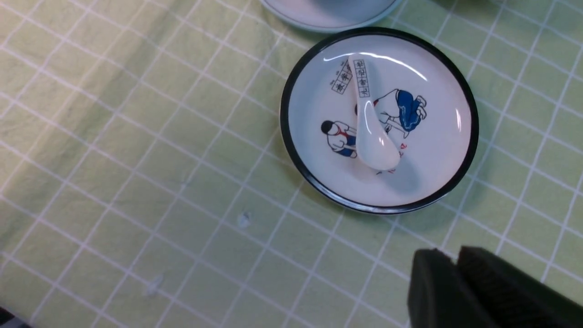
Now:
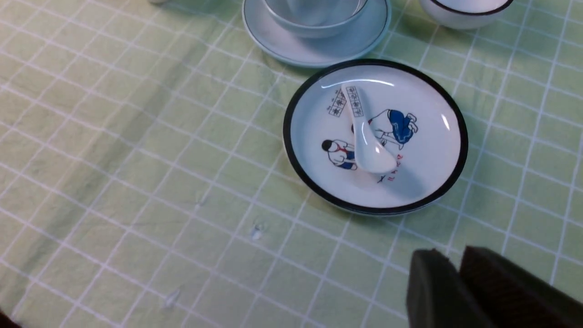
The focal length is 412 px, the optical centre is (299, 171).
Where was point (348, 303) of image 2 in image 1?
[335, 299]
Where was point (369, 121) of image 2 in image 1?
[374, 102]
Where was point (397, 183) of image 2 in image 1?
[397, 177]
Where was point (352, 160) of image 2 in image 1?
[352, 147]
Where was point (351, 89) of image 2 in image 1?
[359, 63]
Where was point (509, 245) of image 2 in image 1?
[503, 250]
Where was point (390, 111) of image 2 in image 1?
[398, 91]
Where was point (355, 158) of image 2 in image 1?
[355, 145]
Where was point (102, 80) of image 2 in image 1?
[76, 27]
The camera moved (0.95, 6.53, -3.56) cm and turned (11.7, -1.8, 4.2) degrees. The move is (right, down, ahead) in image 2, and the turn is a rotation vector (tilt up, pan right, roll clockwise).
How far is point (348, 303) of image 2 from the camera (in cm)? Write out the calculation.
Match in image 1: (335, 299)
Lens distortion: small
With the camera's turn undone = (335, 299) rotated by (-11.7, 1.8, -4.2) degrees = (365, 396)
Disparity in y = 396 - 303 = 93 px
Pixels from centre = 396 - 171 = 225 px
Depth = (focal length * move down - pixels from centre * move ahead) / disparity = (412 * 6.53 - 225 * (-3.56)) / 93 = (2690.36 - (-801)) / 93 = 3491.36 / 93 = 37.5 cm
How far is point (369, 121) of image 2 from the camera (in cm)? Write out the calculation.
Match in image 1: (374, 102)
Lens distortion: small
With the camera's turn undone = (374, 102) rotated by (-11.7, 1.8, -4.2) degrees = (384, 181)
Disparity in y = 181 - 121 = 60 px
Pixels from centre = 181 - 171 = 10 px
Depth = (focal length * move down - pixels from centre * move ahead) / disparity = (412 * 6.53 - 10 * (-3.56)) / 60 = (2690.36 - (-35.6)) / 60 = 2725.96 / 60 = 45.4 cm
